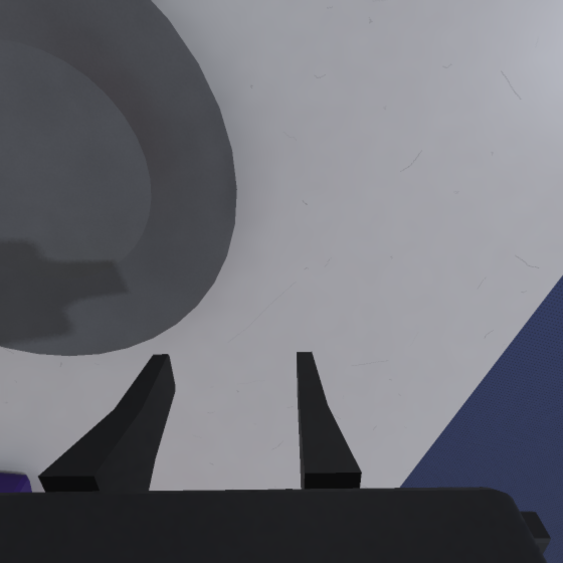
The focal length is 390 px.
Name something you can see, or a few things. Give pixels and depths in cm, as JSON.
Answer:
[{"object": "plate", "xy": [106, 177], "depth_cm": 17.8}]

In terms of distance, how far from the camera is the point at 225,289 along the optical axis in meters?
0.214

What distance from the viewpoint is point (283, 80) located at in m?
0.164

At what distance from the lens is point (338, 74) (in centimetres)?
16.3

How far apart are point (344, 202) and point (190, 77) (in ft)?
0.286

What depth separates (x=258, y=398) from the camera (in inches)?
10.14

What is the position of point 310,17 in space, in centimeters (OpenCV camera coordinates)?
(1.1, -10.3, 15.3)

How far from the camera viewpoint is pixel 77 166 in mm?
175

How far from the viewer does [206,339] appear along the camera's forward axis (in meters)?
0.232

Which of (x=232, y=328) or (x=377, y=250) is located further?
(x=232, y=328)

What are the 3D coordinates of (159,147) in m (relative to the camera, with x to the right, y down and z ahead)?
(-0.053, -0.058, 0.168)

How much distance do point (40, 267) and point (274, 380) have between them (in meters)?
0.147

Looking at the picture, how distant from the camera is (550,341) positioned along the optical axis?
1105 mm

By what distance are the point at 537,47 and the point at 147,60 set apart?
157 millimetres

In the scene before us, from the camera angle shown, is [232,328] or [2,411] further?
[2,411]

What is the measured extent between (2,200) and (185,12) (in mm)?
118

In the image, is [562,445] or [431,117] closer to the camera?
[431,117]

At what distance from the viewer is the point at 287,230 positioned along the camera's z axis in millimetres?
198
